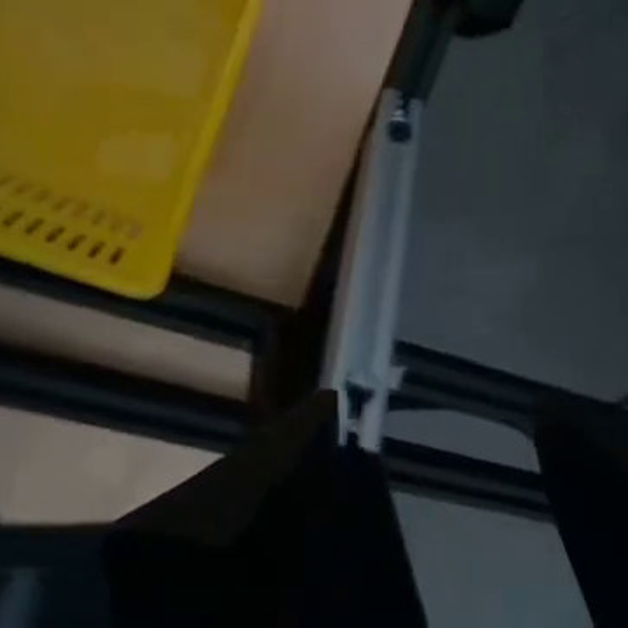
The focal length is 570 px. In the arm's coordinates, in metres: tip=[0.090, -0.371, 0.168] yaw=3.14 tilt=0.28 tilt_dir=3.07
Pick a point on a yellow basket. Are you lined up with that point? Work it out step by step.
Yellow basket: pixel (30, 110)
Spot straight below the gripper: (314, 232)
Gap right in the image ≈ -0.109 m
Gap up in the image ≈ 0.056 m
Image right, in the arm's axes = (cos(yaw), sin(yaw)) = (cos(3.14), sin(3.14)) = (-1.000, 0.002)
Image up, in the arm's axes = (-sin(yaw), cos(yaw)) = (-0.002, -1.000)
Move = gap right × image right + gap up × image up = -0.109 × (-1.000, 0.002) + 0.056 × (-0.002, -1.000) = (0.109, -0.056) m
New position = tip + move = (0.090, -0.371) + (0.109, -0.056) = (0.199, -0.427) m
Length of the move = √(0.109² + (-0.056)²) = 0.123 m
Lined up (within 0.02 m)? 0.123 ≥ 0.02, so no
